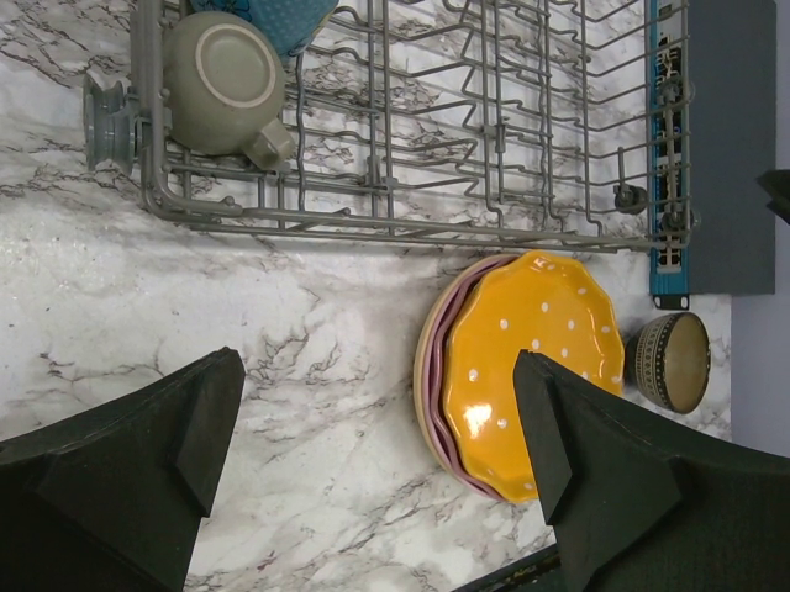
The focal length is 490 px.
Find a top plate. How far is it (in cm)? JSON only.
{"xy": [538, 302], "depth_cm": 39.5}
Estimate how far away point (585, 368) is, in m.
0.425
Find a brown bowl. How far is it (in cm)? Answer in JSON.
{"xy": [668, 357], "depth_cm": 50.5}
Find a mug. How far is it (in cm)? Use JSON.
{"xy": [224, 68], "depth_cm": 23.6}
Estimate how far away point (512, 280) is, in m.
0.377
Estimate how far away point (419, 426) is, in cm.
38.8
